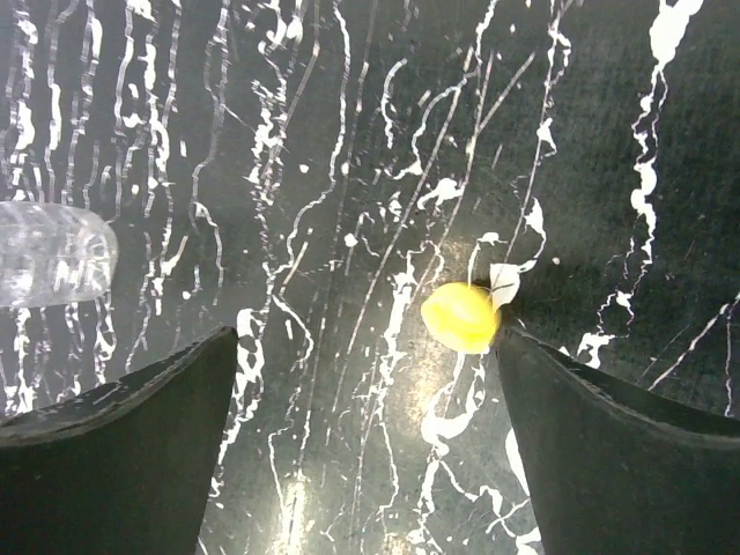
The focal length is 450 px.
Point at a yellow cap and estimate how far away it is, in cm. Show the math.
Position in the image: (460, 317)
Opposite edges: (428, 299), (493, 332)
Apparent span = sqrt((493 - 428)^2 + (332 - 299)^2) = 73 px
Real span ≈ 3.1 cm
Distance = focal length * real span / apparent span = 450 * 3.1 / 73 = 19.1 cm
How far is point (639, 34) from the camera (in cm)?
16.1
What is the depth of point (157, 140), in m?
0.305
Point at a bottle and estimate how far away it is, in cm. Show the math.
Position in the image: (58, 249)
Opposite edges: (58, 205), (58, 303)
Apparent span = 303 - 205 = 98 px
Real span ≈ 7.1 cm
Distance = focal length * real span / apparent span = 450 * 7.1 / 98 = 32.6 cm
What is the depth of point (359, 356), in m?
0.234
